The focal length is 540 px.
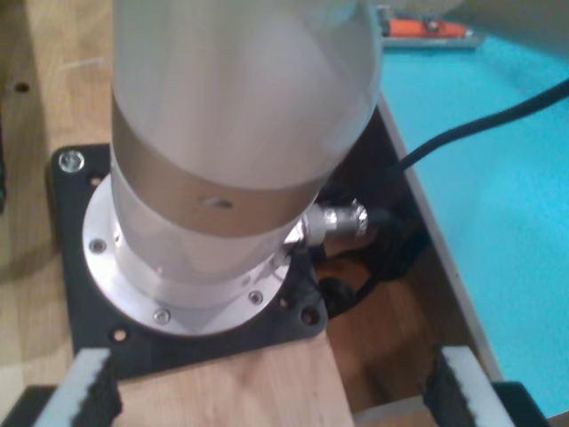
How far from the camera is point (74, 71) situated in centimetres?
36.5

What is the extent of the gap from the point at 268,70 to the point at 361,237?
8.89 inches

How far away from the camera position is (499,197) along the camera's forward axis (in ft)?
1.936

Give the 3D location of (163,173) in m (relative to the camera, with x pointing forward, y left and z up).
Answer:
(0.163, 0.037, 0.013)

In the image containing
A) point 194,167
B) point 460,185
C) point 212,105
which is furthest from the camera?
point 460,185

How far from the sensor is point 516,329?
525mm

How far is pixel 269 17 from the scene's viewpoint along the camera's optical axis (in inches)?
4.17

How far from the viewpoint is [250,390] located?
0.309m

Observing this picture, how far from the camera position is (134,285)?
27.0 cm

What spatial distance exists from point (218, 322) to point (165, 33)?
0.196 m

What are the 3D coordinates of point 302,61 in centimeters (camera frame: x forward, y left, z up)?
(12.0, -0.4, 3.4)

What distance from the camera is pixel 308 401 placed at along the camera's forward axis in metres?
0.316

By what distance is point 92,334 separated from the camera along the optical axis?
29.2 centimetres

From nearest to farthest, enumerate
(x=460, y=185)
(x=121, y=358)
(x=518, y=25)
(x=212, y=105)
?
(x=518, y=25) → (x=212, y=105) → (x=121, y=358) → (x=460, y=185)

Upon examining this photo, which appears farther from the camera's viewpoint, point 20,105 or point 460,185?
point 460,185

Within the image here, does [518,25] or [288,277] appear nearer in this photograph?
[518,25]

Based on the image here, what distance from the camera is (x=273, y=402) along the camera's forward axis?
1.017 feet

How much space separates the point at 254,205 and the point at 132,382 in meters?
0.174

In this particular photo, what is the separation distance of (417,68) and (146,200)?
51.7cm

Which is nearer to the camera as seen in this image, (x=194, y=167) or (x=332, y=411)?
(x=194, y=167)

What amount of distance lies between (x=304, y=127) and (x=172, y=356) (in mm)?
192

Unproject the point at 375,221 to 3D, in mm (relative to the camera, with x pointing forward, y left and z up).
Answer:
(340, -56, -3)
